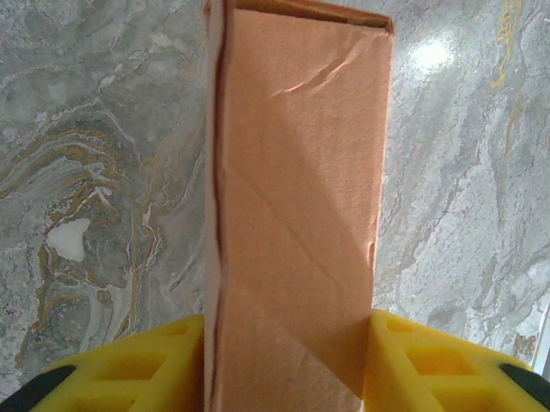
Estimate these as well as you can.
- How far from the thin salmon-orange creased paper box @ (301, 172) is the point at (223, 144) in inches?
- 0.7 inches.
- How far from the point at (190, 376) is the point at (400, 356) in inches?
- 1.7 inches.
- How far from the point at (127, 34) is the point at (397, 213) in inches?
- 6.5 inches.
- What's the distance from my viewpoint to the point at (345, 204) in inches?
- 3.0 inches.
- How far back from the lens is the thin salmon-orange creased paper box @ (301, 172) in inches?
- 2.9 inches.
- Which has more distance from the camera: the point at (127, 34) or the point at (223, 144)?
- The point at (127, 34).
